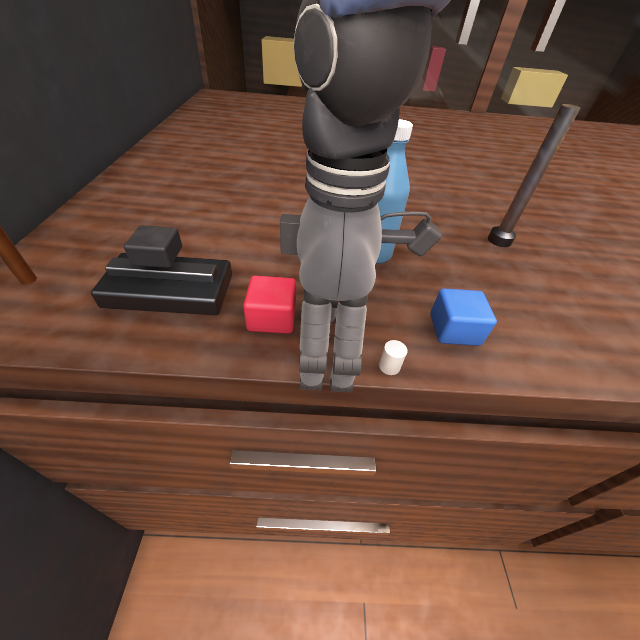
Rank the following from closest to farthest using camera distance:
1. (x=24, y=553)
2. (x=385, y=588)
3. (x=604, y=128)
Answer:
(x=24, y=553)
(x=385, y=588)
(x=604, y=128)

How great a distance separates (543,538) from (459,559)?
0.841 ft

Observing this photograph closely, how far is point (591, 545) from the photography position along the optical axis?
91.1 cm

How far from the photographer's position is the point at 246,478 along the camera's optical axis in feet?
1.918

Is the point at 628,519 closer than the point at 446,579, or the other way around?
the point at 628,519

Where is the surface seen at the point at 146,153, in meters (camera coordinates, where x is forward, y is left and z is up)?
(0.795, 0.422, 0.405)

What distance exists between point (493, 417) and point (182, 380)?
1.373 feet

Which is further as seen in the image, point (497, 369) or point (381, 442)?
point (381, 442)

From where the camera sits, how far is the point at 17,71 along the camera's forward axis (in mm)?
501

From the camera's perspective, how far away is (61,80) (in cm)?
58.5

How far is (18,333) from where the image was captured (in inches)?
15.64

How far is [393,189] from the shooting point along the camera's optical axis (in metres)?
0.452

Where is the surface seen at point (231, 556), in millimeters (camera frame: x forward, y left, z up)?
(987, 267, -714)

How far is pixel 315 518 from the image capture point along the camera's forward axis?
0.776 m

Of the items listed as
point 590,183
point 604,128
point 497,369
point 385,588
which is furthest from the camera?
point 604,128

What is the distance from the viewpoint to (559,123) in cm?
47.1

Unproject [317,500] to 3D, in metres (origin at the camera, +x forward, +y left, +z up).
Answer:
(0.673, 0.005, -0.372)

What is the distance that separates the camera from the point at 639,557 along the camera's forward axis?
105.5 centimetres

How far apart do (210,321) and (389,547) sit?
3.280ft

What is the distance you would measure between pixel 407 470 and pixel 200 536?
0.823 meters

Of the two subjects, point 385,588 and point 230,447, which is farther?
point 385,588

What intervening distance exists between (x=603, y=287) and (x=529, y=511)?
481 mm

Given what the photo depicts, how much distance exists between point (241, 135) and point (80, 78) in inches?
15.12
